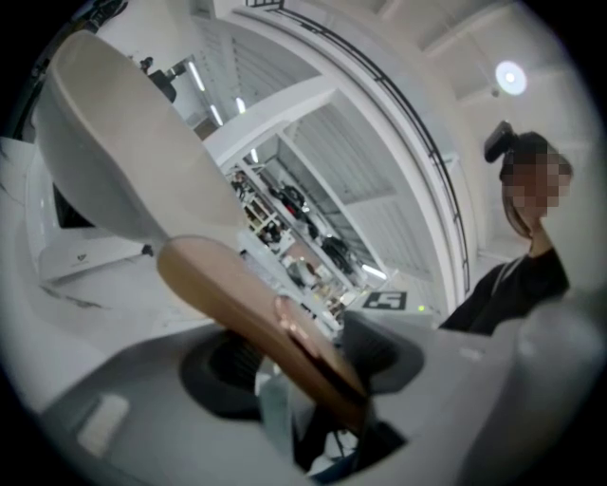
Q1. Is it pixel (276,273) or pixel (254,206) that's closer to the camera?
A1. Pixel (276,273).

Q2. Say the depth of pixel (377,247). Round it.
A2. Approx. 3.4 m.

Q3. Of pixel (317,134) and pixel (433,241), which sits deeper in the scene?
A3. Pixel (317,134).

Q4. Give me the range from the camera to pixel (340,252). Round it.
A4. Approx. 1.3 m.

